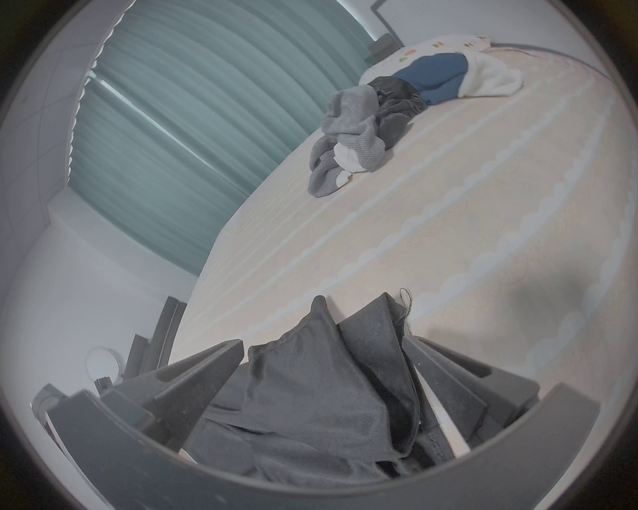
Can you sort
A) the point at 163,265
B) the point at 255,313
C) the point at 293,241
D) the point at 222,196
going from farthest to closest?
the point at 163,265 → the point at 222,196 → the point at 293,241 → the point at 255,313

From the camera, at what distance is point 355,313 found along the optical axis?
0.15 meters

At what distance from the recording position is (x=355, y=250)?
20.3 cm

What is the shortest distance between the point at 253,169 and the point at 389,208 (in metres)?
1.54

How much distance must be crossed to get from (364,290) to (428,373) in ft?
0.35

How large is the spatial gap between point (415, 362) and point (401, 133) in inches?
14.03

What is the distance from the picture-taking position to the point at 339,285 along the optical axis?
192 millimetres

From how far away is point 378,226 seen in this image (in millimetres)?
197

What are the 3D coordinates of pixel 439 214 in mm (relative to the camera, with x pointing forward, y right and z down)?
(148, 121, -40)

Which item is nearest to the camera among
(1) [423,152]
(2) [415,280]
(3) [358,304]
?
(2) [415,280]

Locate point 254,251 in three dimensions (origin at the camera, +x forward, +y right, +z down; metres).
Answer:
(0.451, -0.177, -0.009)

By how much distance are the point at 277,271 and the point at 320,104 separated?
144.7 cm

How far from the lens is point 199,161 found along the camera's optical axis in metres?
1.25

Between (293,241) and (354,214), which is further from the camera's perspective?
(293,241)

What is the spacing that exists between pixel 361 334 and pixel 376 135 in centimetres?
30.3

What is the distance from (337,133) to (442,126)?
0.19 m

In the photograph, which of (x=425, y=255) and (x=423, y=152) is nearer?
(x=425, y=255)

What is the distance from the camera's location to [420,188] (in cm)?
18.0

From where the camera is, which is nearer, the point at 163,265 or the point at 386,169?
the point at 386,169

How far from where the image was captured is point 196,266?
2.13 m

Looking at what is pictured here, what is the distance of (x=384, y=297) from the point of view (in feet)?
0.45

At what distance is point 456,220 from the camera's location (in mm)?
132

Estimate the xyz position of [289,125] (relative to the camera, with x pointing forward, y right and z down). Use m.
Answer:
(1.171, -0.236, -1.047)
